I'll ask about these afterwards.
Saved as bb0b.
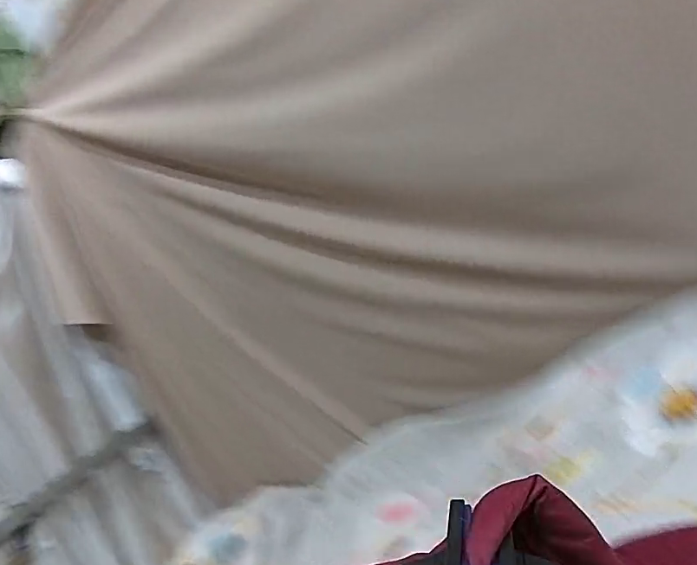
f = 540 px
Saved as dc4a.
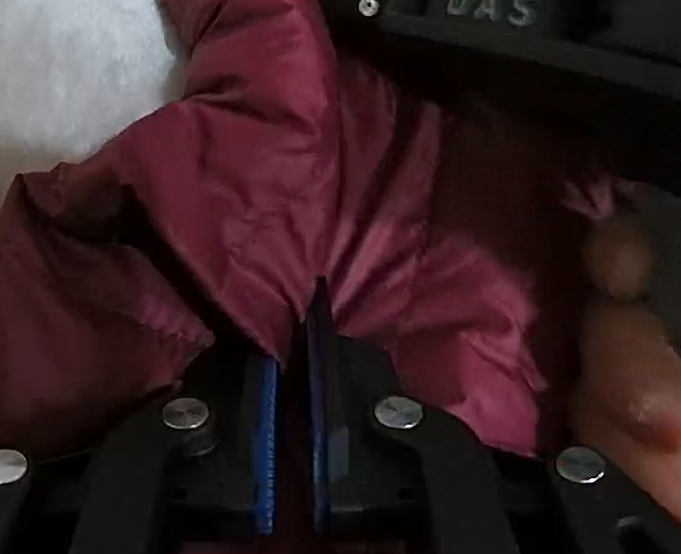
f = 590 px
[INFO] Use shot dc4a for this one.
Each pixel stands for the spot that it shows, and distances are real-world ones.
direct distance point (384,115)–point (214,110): 4.4 cm.
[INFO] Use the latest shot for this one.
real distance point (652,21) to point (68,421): 10.2 cm.
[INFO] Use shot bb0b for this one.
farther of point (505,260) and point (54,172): Point (54,172).
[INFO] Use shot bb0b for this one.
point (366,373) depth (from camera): 84.0 cm.
